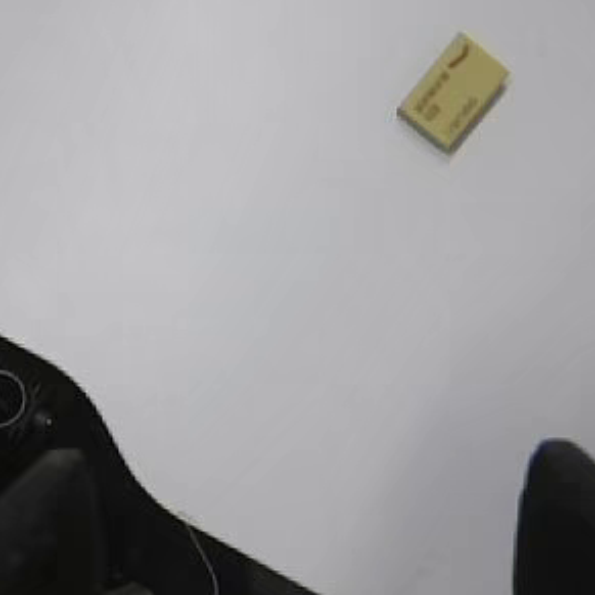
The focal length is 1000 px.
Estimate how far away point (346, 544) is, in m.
0.328
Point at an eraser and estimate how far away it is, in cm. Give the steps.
Position in the image: (463, 84)
Opposite edges: (422, 134), (487, 53)
Apparent size = √((487 - 422)² + (134 - 53)²) = 104 px
Physical size ≈ 3.4 cm
Depth = focal length · physical size / apparent size = 1000 · 3.4 / 104 = 32.7 cm
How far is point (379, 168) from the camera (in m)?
0.333
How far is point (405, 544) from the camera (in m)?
0.328
